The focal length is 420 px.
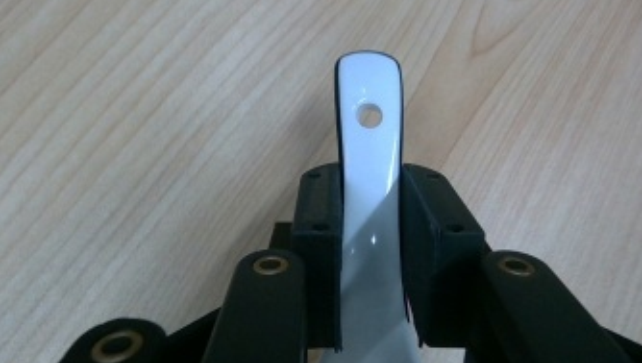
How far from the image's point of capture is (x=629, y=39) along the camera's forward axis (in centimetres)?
15.4

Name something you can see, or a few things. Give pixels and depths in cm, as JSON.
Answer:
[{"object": "white ceramic spoon", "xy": [370, 175], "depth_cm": 9.4}]

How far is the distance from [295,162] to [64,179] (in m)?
0.069

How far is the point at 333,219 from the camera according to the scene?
0.269ft

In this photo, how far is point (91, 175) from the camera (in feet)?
0.414

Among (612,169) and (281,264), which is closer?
(281,264)

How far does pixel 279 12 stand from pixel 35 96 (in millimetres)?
84

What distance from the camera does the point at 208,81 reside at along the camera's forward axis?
5.46 inches

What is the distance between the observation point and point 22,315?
11.3 centimetres

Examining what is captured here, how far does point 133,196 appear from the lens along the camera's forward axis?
125 millimetres

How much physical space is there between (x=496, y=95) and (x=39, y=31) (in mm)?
156

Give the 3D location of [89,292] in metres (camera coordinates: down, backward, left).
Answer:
(0.031, -0.115, 0.064)

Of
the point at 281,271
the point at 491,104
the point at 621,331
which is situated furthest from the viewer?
the point at 491,104

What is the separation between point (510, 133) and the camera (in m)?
0.138

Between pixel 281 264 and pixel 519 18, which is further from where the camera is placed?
pixel 519 18

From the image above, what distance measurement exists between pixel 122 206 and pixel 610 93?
0.168 m

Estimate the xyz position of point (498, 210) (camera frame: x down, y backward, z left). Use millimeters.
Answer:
(9, -129, -56)

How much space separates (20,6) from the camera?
0.473 feet
